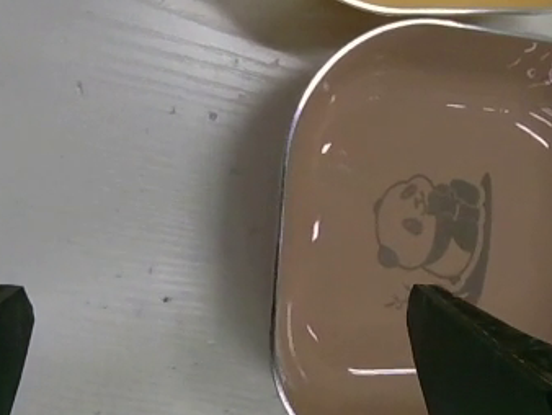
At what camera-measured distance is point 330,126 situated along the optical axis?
0.733 feet

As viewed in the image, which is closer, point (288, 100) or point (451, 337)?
point (451, 337)

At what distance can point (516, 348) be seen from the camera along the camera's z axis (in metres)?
0.102

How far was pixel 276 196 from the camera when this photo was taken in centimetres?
21.9

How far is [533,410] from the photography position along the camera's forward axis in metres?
0.090

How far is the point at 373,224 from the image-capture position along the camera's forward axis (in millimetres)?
231

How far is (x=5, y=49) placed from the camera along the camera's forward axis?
188 mm

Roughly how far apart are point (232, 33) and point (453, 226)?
0.107 meters

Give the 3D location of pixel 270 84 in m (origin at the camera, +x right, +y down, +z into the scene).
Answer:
(-0.002, -0.041, 0.216)

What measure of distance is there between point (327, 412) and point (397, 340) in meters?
0.040

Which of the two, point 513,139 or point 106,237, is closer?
point 106,237

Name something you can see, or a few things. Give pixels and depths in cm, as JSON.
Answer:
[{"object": "brown plate", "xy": [466, 236], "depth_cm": 24.4}]

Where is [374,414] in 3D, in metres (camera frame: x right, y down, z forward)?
(0.035, 0.073, 0.224)

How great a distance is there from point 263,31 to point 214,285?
8.6 centimetres

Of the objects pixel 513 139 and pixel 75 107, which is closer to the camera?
pixel 75 107

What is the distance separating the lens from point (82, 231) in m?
0.198

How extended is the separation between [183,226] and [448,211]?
0.099m

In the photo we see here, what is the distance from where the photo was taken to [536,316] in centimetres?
25.4
